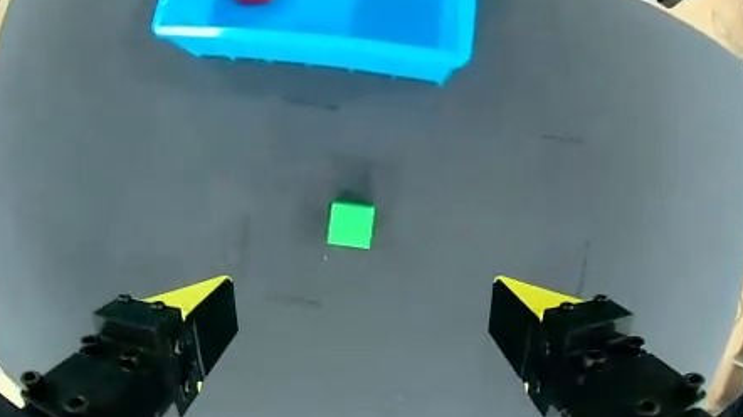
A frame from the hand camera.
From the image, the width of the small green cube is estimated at 3.0 centimeters.
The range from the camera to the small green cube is 24.3 centimeters.
